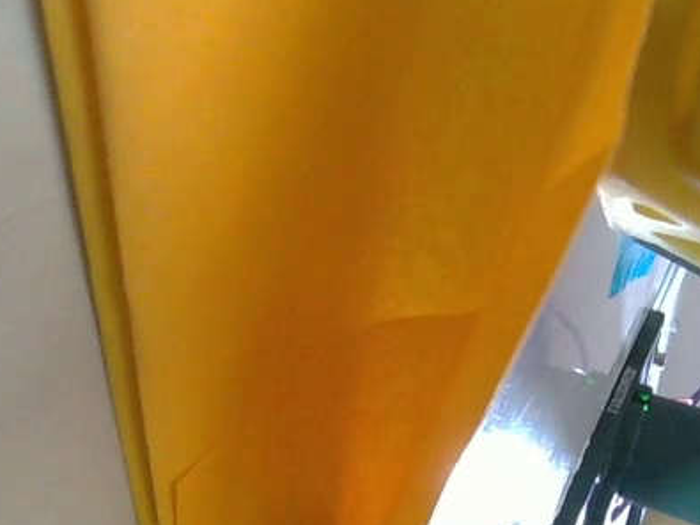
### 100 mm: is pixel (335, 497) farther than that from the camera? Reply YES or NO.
NO

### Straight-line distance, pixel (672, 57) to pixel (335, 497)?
Roughly 58 mm

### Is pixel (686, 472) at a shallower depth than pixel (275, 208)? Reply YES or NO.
NO

